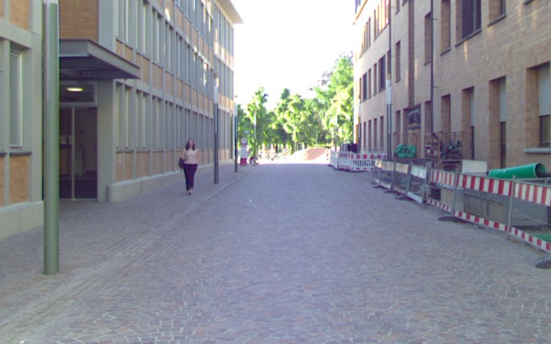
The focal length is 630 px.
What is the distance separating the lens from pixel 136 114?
834 inches

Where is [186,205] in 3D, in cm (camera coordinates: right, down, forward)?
(-236, 86, 1683)

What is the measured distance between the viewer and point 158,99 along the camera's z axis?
81.6 ft

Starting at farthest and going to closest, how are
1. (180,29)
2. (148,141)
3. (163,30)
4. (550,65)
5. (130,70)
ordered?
(180,29)
(163,30)
(148,141)
(130,70)
(550,65)

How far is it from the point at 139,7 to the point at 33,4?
30.7 feet

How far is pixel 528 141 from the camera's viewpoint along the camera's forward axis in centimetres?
1620

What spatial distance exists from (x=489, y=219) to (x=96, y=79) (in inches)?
444

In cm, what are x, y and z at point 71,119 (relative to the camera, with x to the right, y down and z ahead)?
(-721, -180, 2237)

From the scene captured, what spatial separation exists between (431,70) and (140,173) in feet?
41.3

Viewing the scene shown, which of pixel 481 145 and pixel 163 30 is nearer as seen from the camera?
pixel 481 145

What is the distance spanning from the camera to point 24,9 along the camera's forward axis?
11.9 meters

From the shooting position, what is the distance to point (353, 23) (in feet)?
187

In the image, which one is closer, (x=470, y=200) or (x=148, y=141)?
(x=470, y=200)

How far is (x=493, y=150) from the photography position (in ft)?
63.1

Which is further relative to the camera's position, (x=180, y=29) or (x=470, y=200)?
(x=180, y=29)

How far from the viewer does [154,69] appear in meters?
23.5

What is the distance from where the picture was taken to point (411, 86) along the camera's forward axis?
31826 millimetres

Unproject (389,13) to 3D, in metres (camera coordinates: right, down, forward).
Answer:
(6.95, -9.43, 38.15)

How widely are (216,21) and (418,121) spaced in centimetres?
2413

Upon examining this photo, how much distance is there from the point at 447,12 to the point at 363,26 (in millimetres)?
25660

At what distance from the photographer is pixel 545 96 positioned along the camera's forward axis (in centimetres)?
1574

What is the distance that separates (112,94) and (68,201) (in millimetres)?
3172

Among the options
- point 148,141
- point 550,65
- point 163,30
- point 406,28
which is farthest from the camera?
point 406,28
